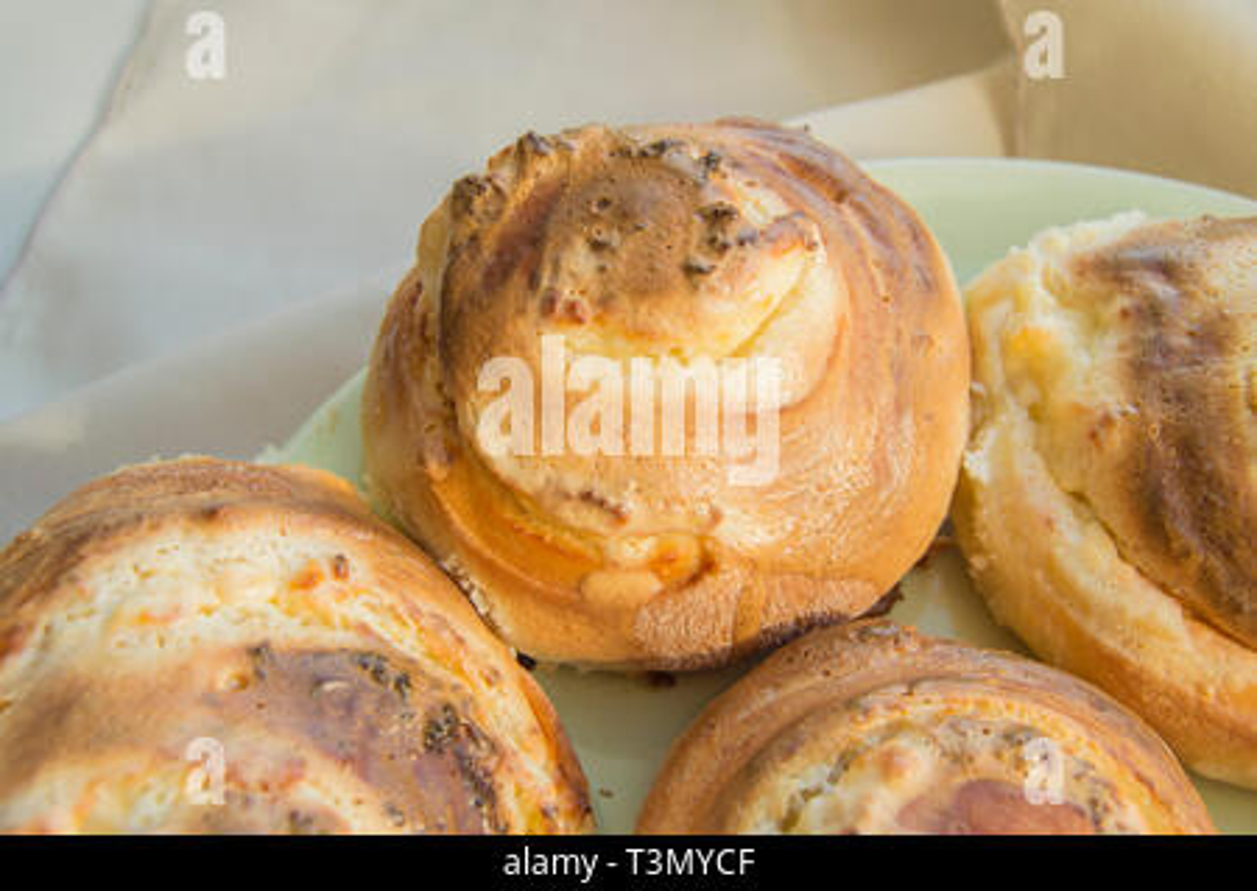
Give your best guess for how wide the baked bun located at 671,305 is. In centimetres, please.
9.5 cm

